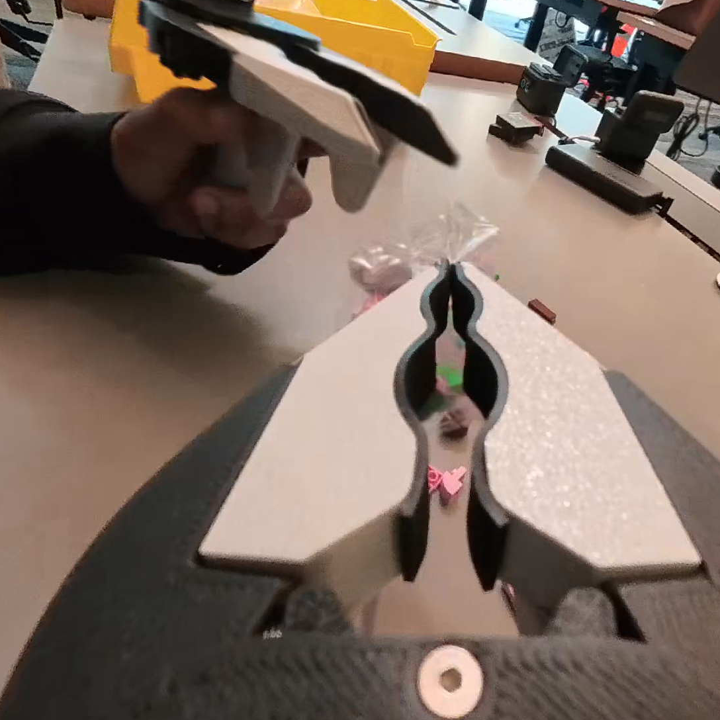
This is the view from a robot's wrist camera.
<question>Pixel (x=376, y=250) is less than 20cm from camera, true? Yes or no?</question>
<answer>no</answer>
<question>Pixel (x=11, y=33) is less than 100cm from camera, true? Yes or no?</question>
<answer>no</answer>
<question>Pixel (x=302, y=534) is less than 14cm from camera, true? Yes or no?</question>
<answer>yes</answer>
<question>Pixel (x=474, y=488) is less than 4cm from camera, true? Yes or no?</question>
<answer>no</answer>
<question>Pixel (x=267, y=691) is less than 7.5cm from camera, true? Yes or no?</question>
<answer>yes</answer>
<question>Pixel (x=668, y=421) is less than 10cm from camera, true? Yes or no?</question>
<answer>yes</answer>
<question>Distance from pixel (x=267, y=691) to pixel (x=376, y=250), in centimetres? Roughly is fine.</question>
<answer>34cm</answer>
